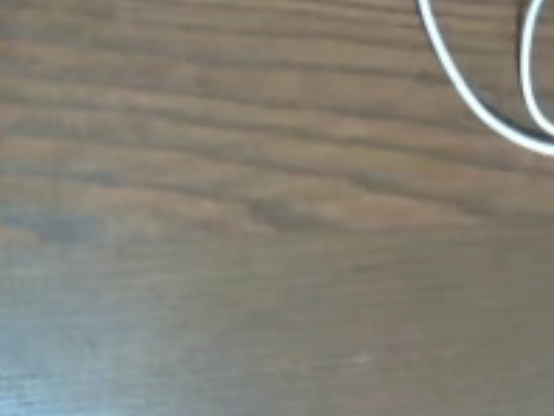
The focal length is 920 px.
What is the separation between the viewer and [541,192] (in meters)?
0.405

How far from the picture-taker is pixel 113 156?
0.327m

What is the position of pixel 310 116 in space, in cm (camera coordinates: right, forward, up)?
(1.2, 35.7, 3.6)

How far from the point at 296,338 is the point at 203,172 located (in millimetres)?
76

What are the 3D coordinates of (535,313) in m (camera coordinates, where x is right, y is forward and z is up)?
(0.110, 0.409, -0.045)

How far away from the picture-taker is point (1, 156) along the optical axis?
310mm

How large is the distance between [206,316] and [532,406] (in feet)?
0.517

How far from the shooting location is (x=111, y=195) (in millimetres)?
327

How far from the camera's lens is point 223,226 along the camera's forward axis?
0.346 meters

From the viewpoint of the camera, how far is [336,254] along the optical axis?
367 mm

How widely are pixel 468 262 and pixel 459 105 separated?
6.6 centimetres

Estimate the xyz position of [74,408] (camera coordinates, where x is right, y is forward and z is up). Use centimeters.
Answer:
(-7.3, 33.0, -7.2)

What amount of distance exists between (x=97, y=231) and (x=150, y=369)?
0.056 m

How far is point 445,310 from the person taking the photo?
39.0cm

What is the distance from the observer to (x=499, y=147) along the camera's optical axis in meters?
0.394

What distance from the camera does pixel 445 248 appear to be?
1.271 feet
